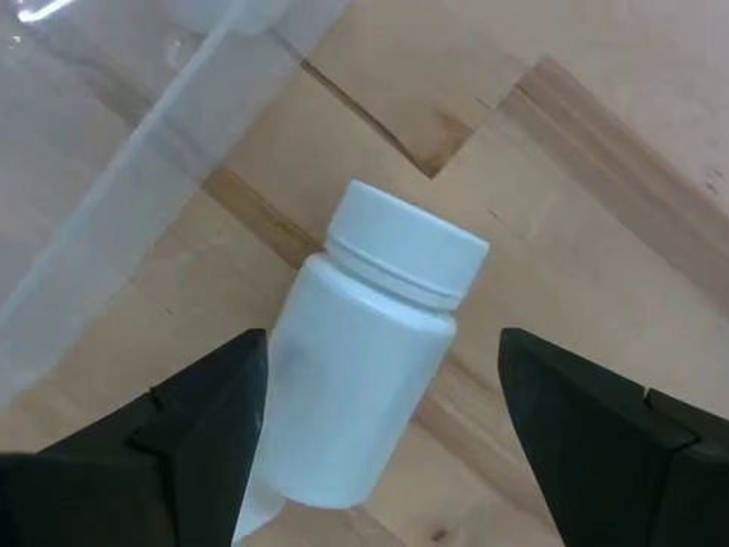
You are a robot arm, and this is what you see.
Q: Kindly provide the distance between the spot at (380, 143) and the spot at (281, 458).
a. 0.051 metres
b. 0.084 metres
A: b
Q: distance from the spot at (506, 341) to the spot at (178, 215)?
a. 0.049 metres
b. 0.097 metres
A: b
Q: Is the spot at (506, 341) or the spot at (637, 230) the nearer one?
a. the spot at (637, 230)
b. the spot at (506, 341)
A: b
